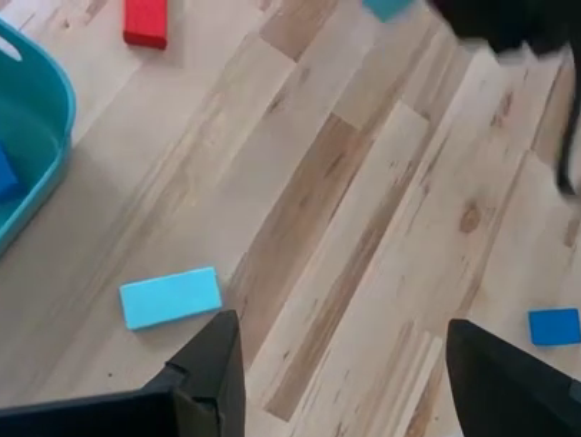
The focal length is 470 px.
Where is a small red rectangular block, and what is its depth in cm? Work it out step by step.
Location: (146, 30)
Opposite edges: (125, 25), (166, 25)
Size in the image = 166 - 125 = 41 px
Real size ≈ 2.8 cm
Distance from the camera = focal length * real size / size in the image = 470 * 2.8 / 41 = 32.1 cm
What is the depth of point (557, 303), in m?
0.436
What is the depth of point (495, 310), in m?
0.411
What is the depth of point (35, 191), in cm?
25.6
